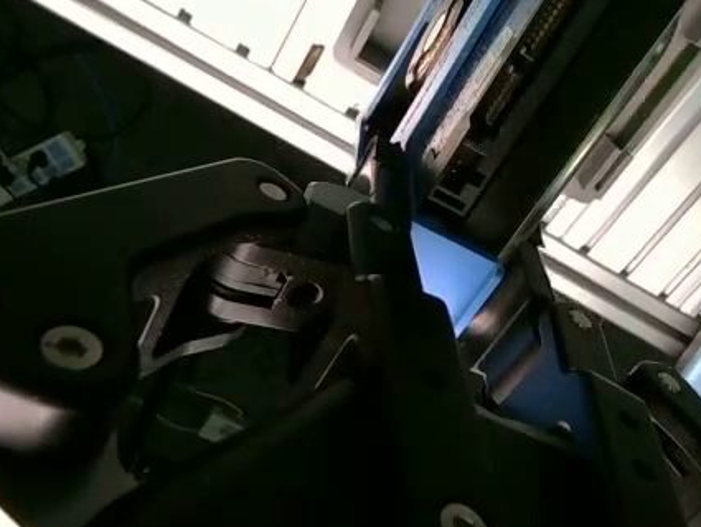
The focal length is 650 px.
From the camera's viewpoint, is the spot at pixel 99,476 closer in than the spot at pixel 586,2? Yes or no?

yes

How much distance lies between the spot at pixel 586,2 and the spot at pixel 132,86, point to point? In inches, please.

Roughly 50.0 inches in a straight line.

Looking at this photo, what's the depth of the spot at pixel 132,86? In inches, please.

About 50.0 inches.

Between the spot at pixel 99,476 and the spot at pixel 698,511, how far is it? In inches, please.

My estimate is 3.5 inches.

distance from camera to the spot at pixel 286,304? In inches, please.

The camera is 4.3 inches from the spot at pixel 286,304.

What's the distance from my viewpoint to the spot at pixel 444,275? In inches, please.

About 5.5 inches from the camera.

